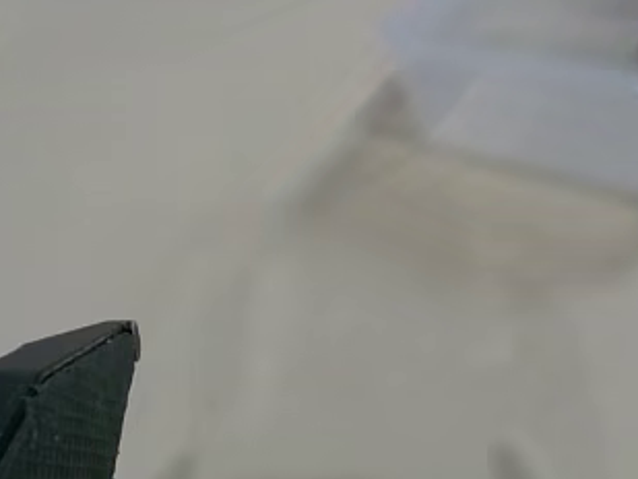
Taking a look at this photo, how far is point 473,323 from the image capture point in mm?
236

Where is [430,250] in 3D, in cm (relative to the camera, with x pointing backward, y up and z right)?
(-26.4, -0.4, 3.6)

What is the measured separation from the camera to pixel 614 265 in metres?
0.23

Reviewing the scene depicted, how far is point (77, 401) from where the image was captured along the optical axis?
83 millimetres

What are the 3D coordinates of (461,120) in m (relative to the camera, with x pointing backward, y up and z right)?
(-0.288, 0.041, 0.050)

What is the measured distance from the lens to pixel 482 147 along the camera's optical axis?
288 mm

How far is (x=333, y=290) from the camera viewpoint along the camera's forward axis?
266mm

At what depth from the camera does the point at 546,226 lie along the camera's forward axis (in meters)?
0.25

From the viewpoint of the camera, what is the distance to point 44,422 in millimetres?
74

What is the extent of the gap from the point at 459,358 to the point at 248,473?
0.07m

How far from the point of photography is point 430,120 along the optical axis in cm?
30.1

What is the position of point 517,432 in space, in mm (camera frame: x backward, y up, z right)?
(-203, -49, 51)

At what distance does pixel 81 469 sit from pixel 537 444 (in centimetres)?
14.3

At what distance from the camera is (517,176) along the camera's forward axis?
27.4cm
